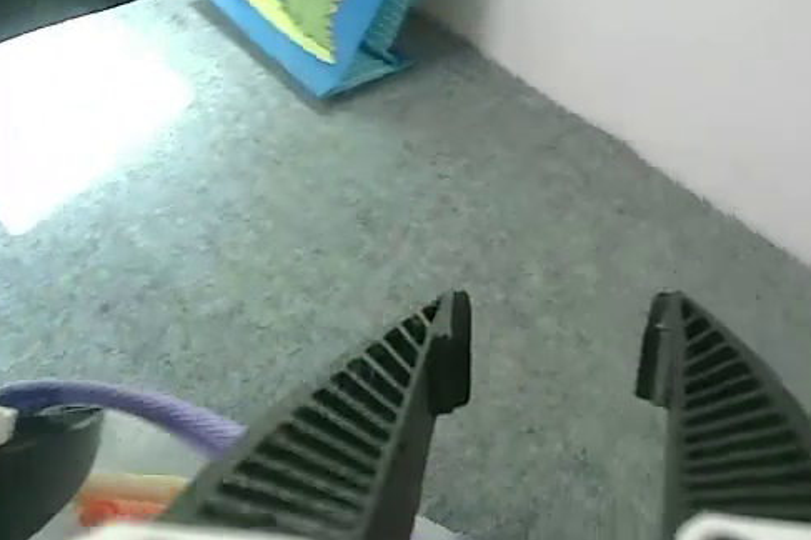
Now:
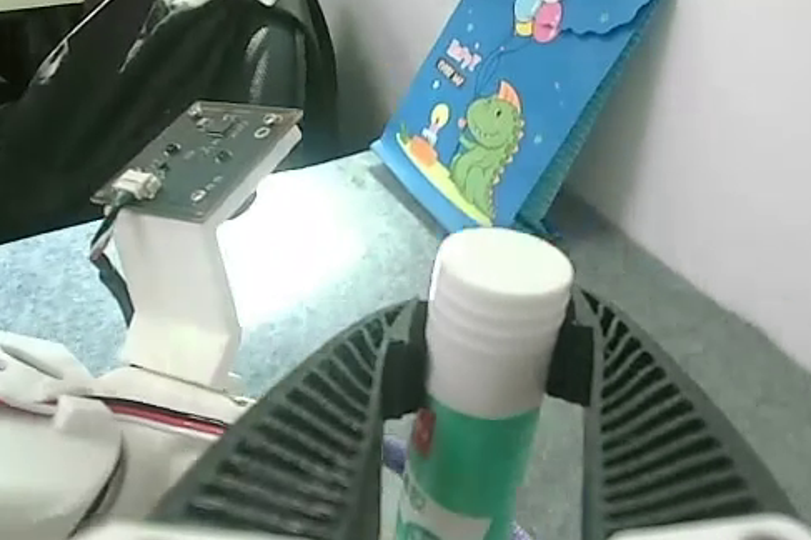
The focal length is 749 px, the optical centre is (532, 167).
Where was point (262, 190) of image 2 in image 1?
[58, 40]
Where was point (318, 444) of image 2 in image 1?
on the gripper
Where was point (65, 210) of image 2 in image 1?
out of view
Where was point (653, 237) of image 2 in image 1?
[513, 63]
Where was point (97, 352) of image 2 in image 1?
out of view
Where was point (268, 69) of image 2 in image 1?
out of view
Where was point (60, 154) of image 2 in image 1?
out of view
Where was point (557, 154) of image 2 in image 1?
out of view
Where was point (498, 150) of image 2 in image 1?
out of view
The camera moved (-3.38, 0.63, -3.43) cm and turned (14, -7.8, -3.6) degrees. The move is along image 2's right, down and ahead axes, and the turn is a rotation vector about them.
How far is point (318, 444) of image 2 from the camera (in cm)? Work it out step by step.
Same point in image 1: it moves with the camera, so can't triangulate
Depth ≈ 8.8 cm
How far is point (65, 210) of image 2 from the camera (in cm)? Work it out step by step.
Same point in image 1: out of view, so can't triangulate
Depth ≈ 72.4 cm
